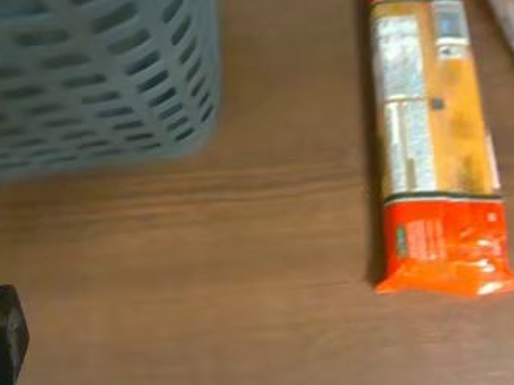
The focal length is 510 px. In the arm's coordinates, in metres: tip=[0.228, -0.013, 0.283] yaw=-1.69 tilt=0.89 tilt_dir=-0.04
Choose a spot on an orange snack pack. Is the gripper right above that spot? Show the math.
Orange snack pack: pixel (445, 222)
Where the gripper would land: (319, 360)
Gap right in the image ≈ 0.092 m
Gap up in the image ≈ 0.090 m
Image right, in the arm's axes = (cos(yaw), sin(yaw)) = (cos(-1.69), sin(-1.69)) = (-0.119, -0.993)
Image up, in the arm's axes = (-sin(yaw), cos(yaw)) = (0.993, -0.119)
Move = gap right × image right + gap up × image up = 0.092 × (-0.119, -0.993) + 0.090 × (0.993, -0.119) = (0.078, -0.102) m
Target = tip + move = (0.228, -0.013) + (0.078, -0.102) = (0.306, -0.115) m
Length of the move = √(0.078² + (-0.102)²) = 0.128 m
Lined up (within 0.02 m)? 0.128 ≥ 0.02, so no
